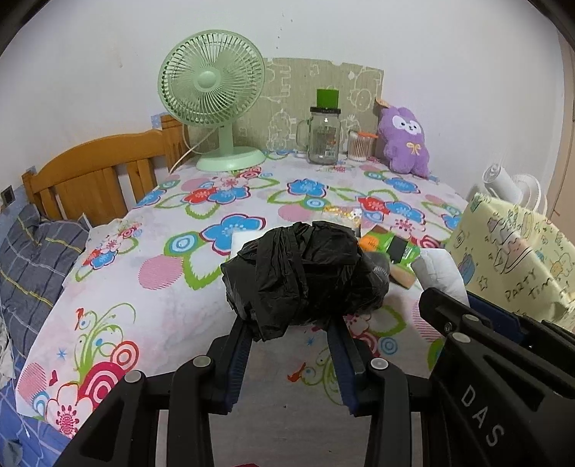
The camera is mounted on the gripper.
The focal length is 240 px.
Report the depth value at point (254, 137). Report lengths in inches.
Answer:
Roughly 25.3in from the viewpoint.
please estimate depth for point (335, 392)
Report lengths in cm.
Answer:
Estimated at 13.2cm.
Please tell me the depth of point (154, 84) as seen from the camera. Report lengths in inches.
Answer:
Point (154, 84) sits about 20.3in away.
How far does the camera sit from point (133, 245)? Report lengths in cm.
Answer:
Looks like 27.0cm.
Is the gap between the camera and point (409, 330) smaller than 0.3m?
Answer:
Yes
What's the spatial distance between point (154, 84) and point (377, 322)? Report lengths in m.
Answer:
Somewhere around 0.781m.
